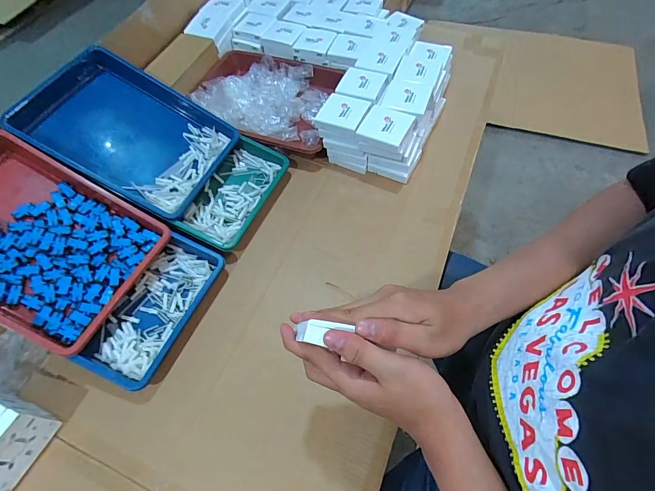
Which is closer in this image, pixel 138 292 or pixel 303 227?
pixel 138 292

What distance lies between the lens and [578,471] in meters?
0.215

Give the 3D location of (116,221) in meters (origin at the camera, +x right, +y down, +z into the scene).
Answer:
(-0.353, -0.040, 0.584)

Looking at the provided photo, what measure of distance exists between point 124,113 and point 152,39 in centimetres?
23.9

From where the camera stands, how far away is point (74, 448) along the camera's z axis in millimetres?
495

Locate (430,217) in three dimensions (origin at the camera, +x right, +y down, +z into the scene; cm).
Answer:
(19.5, -5.3, 66.3)

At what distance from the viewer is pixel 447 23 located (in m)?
2.185

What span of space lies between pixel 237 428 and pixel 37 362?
341 millimetres

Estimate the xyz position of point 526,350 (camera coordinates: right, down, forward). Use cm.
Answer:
(17.7, 9.3, 31.1)

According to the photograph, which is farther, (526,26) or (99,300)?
(526,26)

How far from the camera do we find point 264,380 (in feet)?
1.796

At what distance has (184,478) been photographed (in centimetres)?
46.7

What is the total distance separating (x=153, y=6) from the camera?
2.512 ft

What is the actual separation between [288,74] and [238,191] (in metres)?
0.321

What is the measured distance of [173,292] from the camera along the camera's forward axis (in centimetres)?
59.0

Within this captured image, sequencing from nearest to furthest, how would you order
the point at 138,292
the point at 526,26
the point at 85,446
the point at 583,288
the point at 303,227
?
the point at 583,288
the point at 85,446
the point at 138,292
the point at 303,227
the point at 526,26

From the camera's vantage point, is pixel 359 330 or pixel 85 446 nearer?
pixel 359 330

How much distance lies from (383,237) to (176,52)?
0.643 m

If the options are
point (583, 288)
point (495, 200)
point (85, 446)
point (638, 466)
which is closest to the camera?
point (638, 466)

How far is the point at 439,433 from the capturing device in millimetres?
286

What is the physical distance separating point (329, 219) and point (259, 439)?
387mm

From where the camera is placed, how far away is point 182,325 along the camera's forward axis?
22.41 inches

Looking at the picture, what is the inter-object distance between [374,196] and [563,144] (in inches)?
61.14
